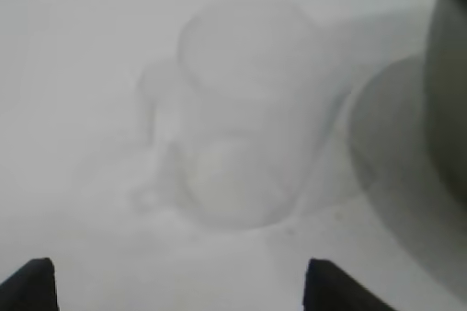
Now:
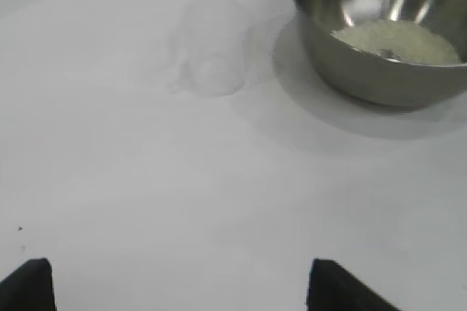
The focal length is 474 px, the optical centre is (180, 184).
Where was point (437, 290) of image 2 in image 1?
out of view
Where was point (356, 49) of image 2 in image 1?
out of view
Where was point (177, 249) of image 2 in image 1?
out of view
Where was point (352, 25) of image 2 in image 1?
out of view
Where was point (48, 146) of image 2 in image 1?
out of view
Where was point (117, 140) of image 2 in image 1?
out of view
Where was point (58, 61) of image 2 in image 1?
out of view
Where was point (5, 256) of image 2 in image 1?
out of view
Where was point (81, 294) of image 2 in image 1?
out of view
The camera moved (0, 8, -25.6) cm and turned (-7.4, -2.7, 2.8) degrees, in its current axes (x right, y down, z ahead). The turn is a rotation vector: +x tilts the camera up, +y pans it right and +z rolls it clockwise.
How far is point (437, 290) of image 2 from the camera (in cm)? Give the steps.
Match in image 1: out of view, so can't triangulate
Depth ≈ 35.0 cm
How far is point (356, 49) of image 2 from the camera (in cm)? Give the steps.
Match in image 1: out of view, so can't triangulate
Depth ≈ 37.5 cm
